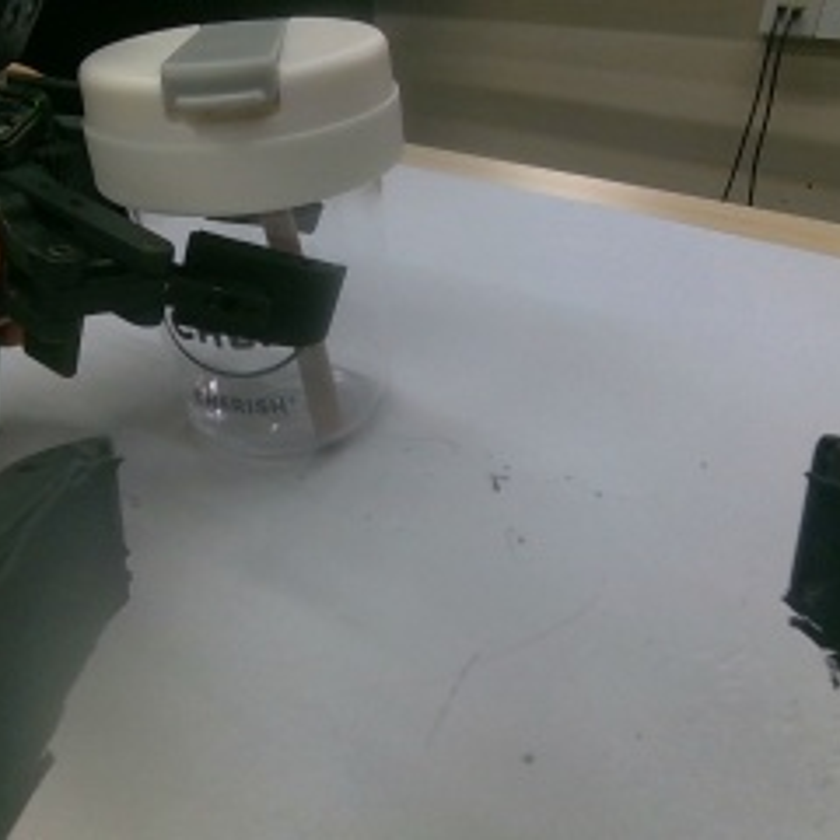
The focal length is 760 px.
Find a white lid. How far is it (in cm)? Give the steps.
Location: (292, 152)
Opposite edges: (85, 132), (395, 105)
Apparent size = sqrt((395 - 85)^2 + (132 - 105)^2) = 311 px
Actual size: about 7.4 cm
Depth = focal length * actual size / apparent size = 760 * 7.4 / 311 = 18.1 cm
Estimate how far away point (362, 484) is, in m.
0.231
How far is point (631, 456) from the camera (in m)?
0.238
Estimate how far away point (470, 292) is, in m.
0.333
